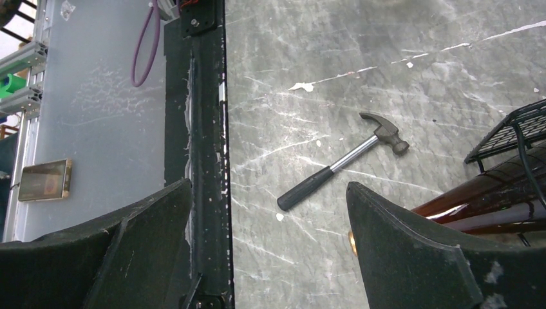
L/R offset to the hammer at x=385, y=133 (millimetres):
right 126
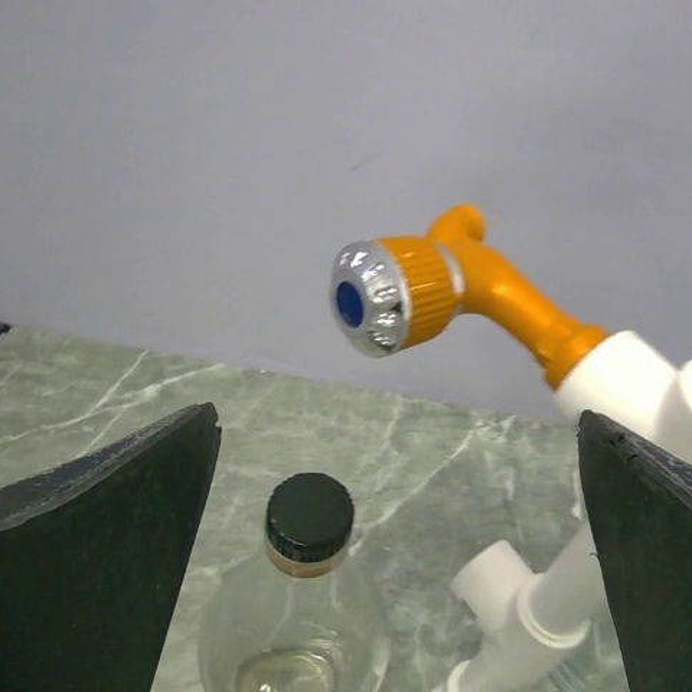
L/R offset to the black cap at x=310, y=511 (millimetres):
left 30
